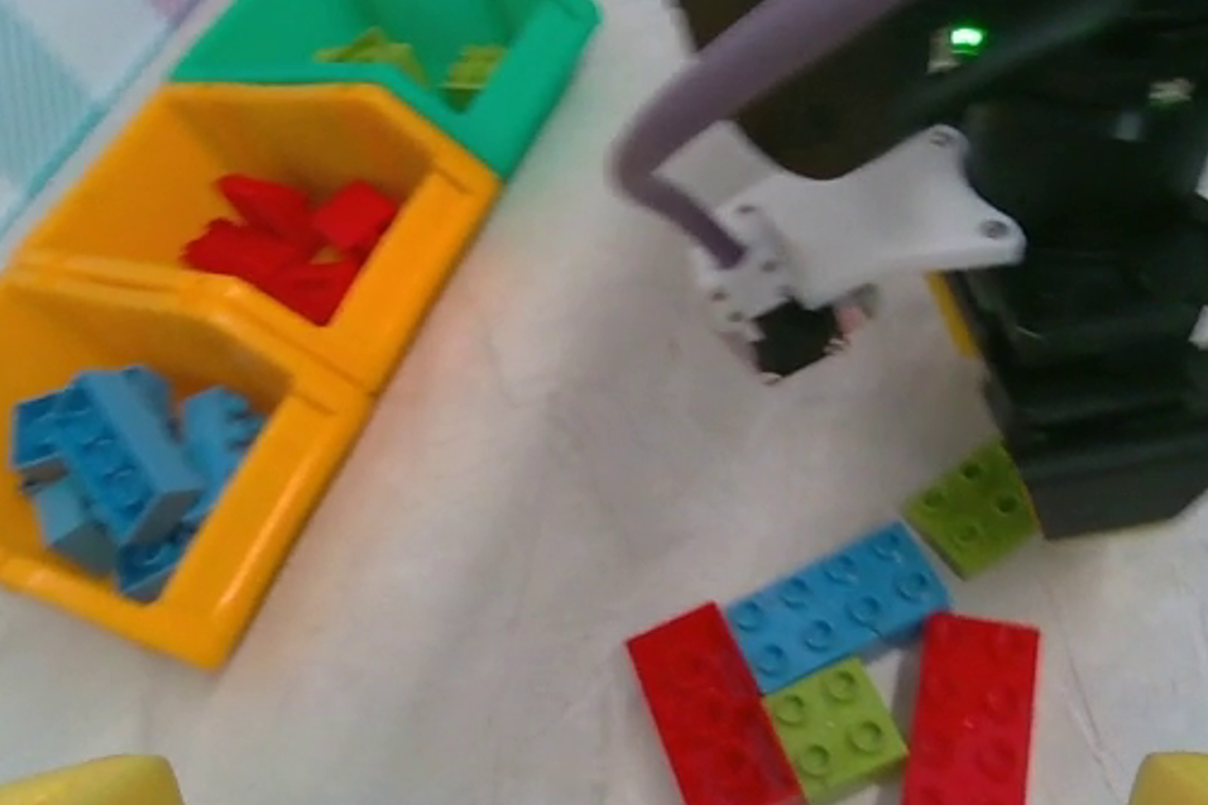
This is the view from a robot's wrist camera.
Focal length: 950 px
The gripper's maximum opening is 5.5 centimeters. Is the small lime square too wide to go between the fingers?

No

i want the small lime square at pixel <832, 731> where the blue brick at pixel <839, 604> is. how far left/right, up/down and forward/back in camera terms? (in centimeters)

Right by 0.6 centimeters, up by 3.3 centimeters and forward by 2.0 centimeters

